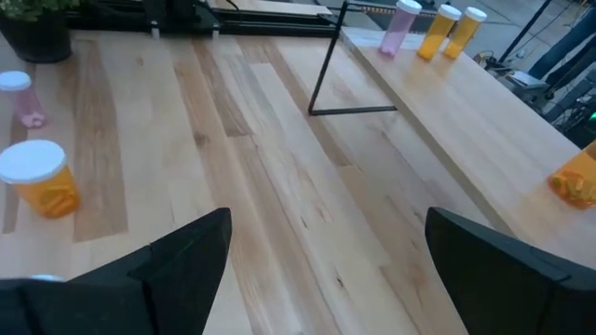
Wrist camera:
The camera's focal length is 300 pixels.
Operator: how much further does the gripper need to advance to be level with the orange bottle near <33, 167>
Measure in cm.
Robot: 13.6 centimeters.
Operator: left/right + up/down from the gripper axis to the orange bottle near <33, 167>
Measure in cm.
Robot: Left by 23.4 centimeters and down by 3.1 centimeters.
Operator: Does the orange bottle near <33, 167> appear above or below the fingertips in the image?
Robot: Above.
